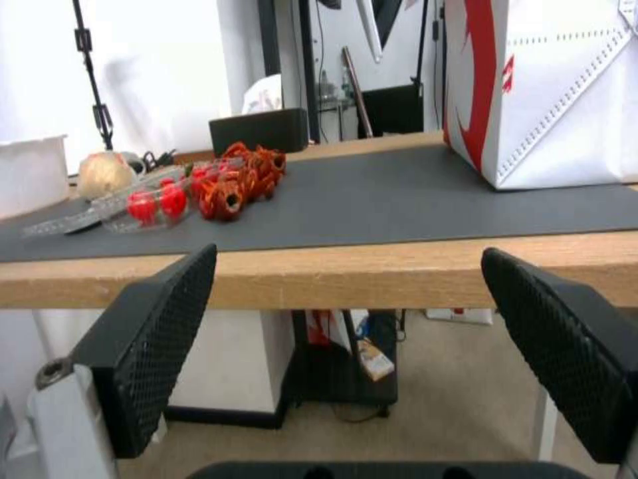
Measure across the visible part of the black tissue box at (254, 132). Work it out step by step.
True size ~ 24.3 cm
Edges: (211, 136), (307, 129)
Size in the image = sqrt((307 - 211)**2 + (136 - 129)**2) = 96 px
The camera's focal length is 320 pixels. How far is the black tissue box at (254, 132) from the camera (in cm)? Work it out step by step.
Distance = focal length * true size / size in the image = 320 * 24.3 / 96 = 81.0 cm
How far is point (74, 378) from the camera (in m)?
0.066
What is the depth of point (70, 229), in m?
0.361
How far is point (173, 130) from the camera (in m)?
0.971
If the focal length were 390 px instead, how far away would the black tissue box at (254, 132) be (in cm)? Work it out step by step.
Distance = focal length * true size / size in the image = 390 * 24.3 / 96 = 98.7 cm
